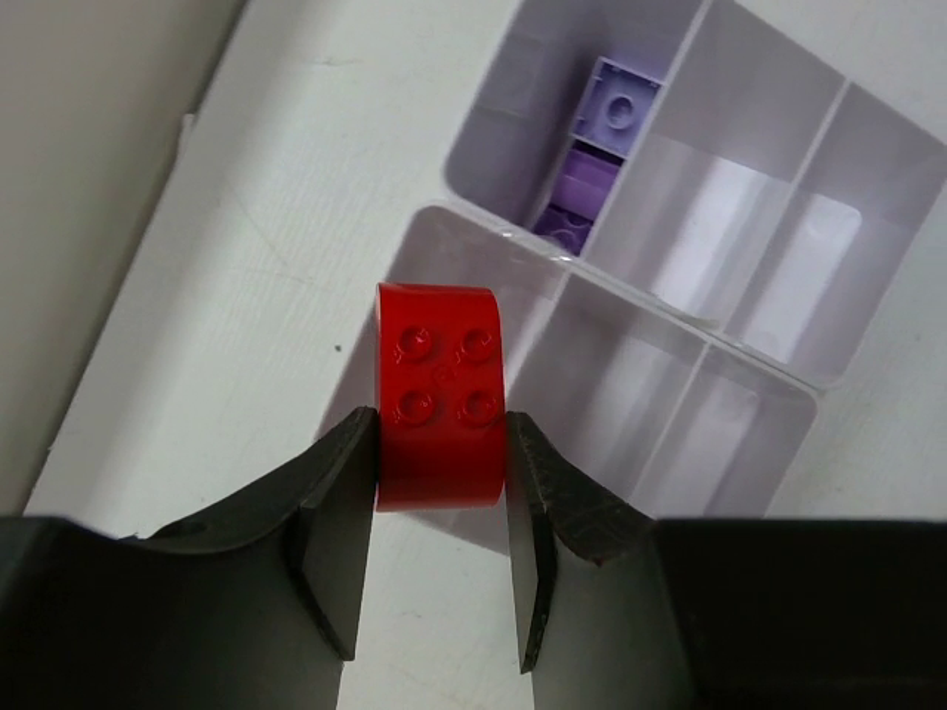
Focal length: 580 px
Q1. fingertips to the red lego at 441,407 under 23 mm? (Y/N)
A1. Y

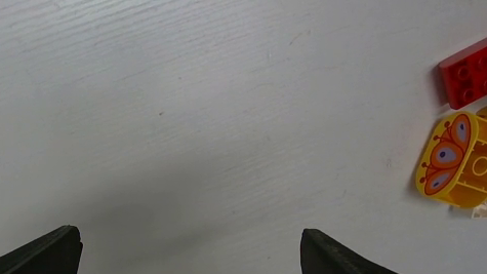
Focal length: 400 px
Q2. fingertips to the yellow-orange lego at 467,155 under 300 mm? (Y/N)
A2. Y

